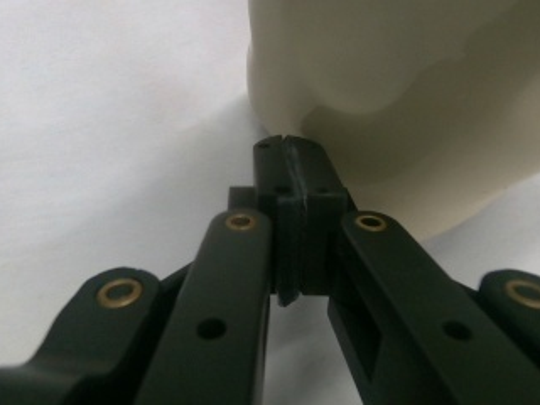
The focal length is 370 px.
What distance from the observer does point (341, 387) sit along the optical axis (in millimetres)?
102

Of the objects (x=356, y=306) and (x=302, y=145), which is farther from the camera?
(x=302, y=145)

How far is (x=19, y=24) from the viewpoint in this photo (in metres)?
0.142

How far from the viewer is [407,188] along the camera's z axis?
9.9 cm

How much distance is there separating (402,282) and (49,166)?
114mm

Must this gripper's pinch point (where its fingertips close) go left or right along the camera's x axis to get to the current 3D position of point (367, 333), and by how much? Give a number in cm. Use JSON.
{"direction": "right", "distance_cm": 1.8}

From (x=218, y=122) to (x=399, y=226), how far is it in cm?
7.7

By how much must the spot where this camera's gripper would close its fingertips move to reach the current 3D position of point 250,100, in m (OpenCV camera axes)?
(-0.009, -0.032, 0.025)

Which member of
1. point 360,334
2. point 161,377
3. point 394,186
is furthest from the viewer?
point 394,186

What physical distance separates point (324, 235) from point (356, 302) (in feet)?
0.054

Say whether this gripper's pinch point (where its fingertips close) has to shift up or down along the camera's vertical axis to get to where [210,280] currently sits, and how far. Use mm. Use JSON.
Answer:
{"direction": "down", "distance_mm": 18}

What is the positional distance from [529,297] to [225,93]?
111mm

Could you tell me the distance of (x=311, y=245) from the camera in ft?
0.280

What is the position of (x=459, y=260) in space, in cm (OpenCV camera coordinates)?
(6.1, 1.9, 11.8)

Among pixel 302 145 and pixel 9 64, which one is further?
pixel 9 64

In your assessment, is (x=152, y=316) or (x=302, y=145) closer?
(x=152, y=316)

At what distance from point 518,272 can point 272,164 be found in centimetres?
5.8

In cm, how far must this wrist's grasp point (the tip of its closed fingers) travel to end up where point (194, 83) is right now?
5.8

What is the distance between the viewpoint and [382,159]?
9.5cm

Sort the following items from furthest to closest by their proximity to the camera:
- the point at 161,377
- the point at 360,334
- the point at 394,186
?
the point at 394,186 > the point at 360,334 > the point at 161,377

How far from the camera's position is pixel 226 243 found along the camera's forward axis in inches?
2.84

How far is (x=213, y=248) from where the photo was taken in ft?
0.231

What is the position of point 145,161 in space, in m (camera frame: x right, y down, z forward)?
(-0.042, -0.014, 0.123)

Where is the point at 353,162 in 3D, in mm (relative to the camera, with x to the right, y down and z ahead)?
(23, -11, 101)

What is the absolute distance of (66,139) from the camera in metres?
0.124

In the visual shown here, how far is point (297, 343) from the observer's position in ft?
0.345
